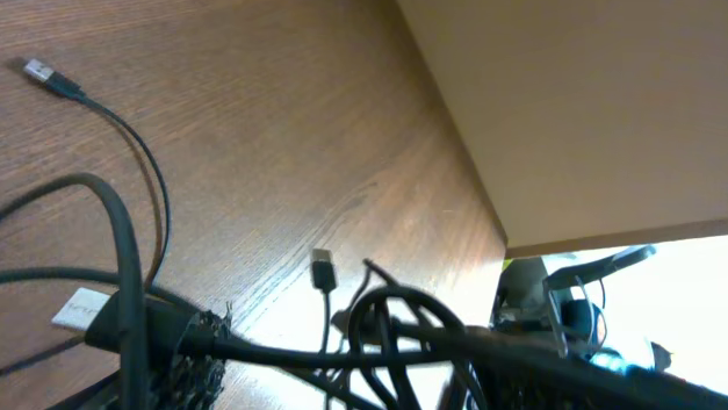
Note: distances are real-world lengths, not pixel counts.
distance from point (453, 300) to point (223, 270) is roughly 42.5 centimetres
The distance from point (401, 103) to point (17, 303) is 56.7 centimetres.
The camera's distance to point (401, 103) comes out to 66.1 centimetres.
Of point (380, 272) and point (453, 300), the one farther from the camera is point (453, 300).
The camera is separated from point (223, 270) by 33.1 centimetres.
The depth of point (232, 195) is 35.6 centimetres.
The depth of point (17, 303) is 22.4 centimetres.
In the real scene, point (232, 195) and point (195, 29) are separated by 17.0 centimetres, point to point.
